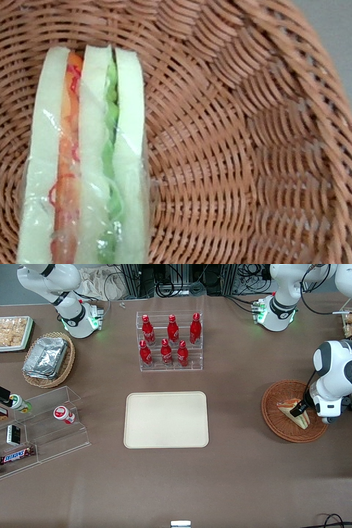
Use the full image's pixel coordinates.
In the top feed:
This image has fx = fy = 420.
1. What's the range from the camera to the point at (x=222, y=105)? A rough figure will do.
0.24 metres
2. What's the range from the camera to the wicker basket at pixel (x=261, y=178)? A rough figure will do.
0.24 metres
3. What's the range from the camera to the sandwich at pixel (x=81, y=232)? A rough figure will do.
0.15 metres
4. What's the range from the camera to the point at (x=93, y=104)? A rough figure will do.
0.18 metres
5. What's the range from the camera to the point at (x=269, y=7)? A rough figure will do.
0.19 metres
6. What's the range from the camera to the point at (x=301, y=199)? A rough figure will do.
0.22 metres
